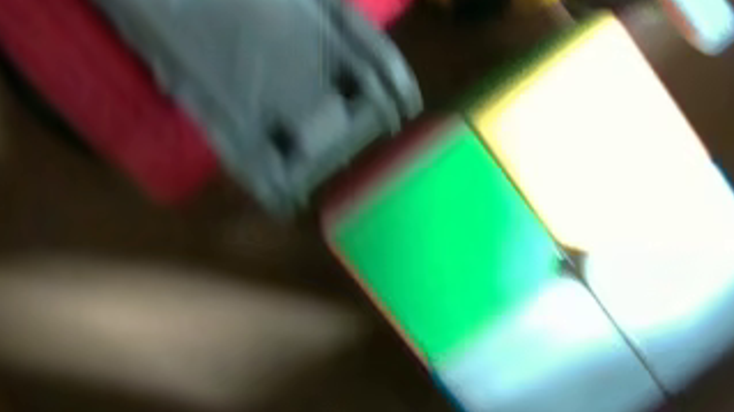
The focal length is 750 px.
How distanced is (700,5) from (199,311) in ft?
0.337

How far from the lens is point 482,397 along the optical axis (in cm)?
10.1

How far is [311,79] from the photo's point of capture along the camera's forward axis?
2.83 inches

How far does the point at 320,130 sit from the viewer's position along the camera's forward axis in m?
0.073

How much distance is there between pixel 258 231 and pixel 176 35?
76 millimetres

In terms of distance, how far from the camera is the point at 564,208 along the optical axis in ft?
0.323

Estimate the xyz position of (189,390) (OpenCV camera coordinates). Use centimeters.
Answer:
(-3.5, 3.6, 14.7)

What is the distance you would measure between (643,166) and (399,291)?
0.118ft

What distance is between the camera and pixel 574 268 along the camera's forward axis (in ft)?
0.328

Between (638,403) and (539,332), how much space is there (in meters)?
0.018

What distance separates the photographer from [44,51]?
0.084 m

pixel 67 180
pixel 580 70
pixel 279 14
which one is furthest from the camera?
pixel 67 180

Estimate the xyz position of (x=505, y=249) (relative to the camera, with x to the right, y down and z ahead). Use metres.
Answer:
(0.018, 0.006, 0.099)

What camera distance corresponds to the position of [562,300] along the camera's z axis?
0.100 meters

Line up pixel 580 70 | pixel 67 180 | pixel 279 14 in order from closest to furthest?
pixel 279 14 < pixel 580 70 < pixel 67 180

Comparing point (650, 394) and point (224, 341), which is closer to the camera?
point (650, 394)

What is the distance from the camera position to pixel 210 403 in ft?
0.484

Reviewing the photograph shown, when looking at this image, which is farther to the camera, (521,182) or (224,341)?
(224,341)

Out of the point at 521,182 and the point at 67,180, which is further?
the point at 67,180

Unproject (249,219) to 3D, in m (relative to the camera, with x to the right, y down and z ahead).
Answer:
(-0.022, 0.003, 0.143)

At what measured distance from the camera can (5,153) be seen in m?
0.138

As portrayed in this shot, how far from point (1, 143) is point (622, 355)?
0.113 metres

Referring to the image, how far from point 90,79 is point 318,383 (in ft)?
0.276
